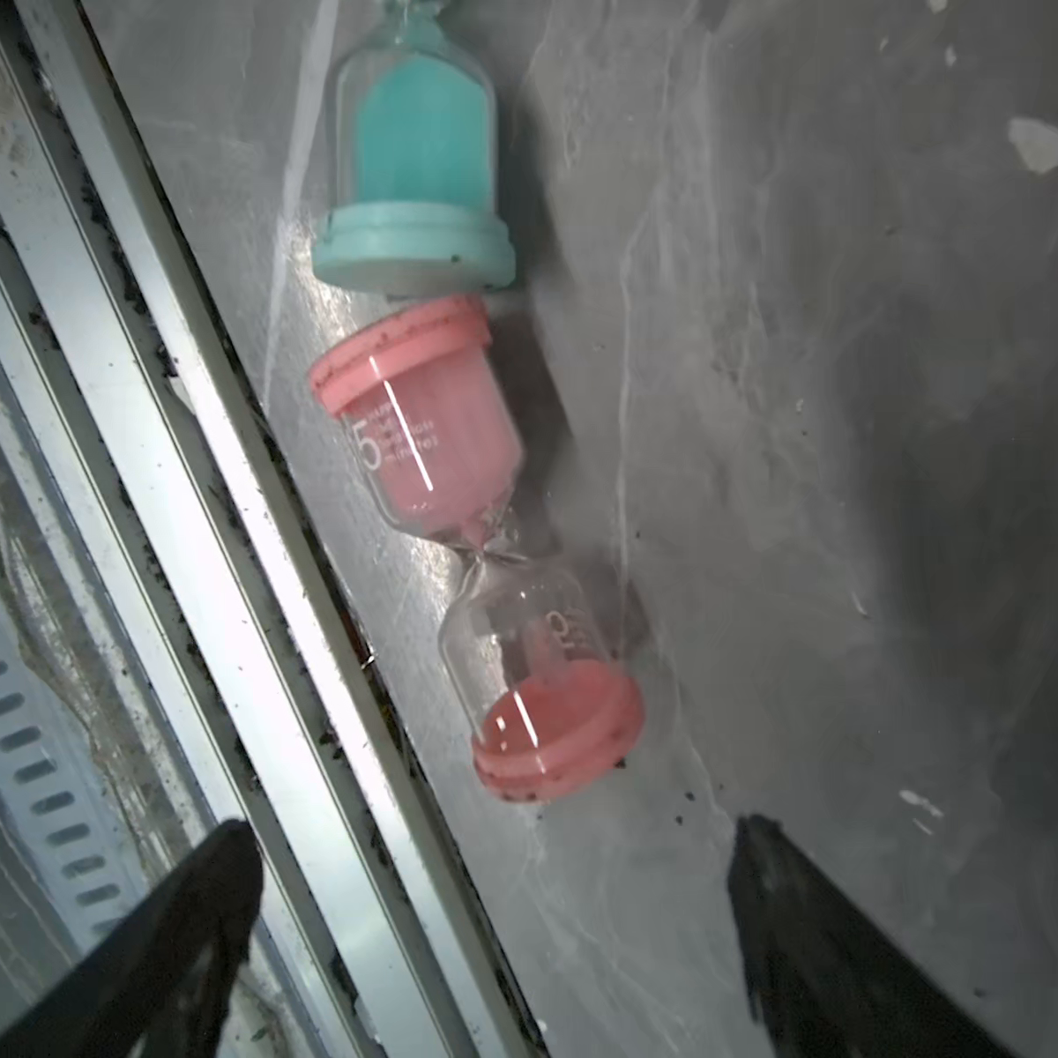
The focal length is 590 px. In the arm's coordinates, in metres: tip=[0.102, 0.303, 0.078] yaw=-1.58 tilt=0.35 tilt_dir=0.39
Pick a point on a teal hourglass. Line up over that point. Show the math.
Teal hourglass: at (417, 200)
Spot straight below the gripper: (499, 749)
Gap right in the picture ≈ -0.017 m
Gap up in the picture ≈ 0.103 m
Picture right, in the arm's axes = (cos(yaw), sin(yaw)) = (cos(-1.58), sin(-1.58)) = (-0.009, -1.000)
Picture up, in the arm's axes = (-sin(yaw), cos(yaw)) = (1.000, -0.009)
Move = gap right × picture right + gap up × picture up = -0.017 × (-0.009, -1.000) + 0.103 × (1.000, -0.009) = (0.103, 0.016) m
Target = tip + move = (0.102, 0.303) + (0.103, 0.016) = (0.205, 0.319) m
Distance to move = √(0.103² + 0.016²) = 0.104 m
Lined up before moving (within 0.02 m)? 0.104 ≥ 0.02, so no
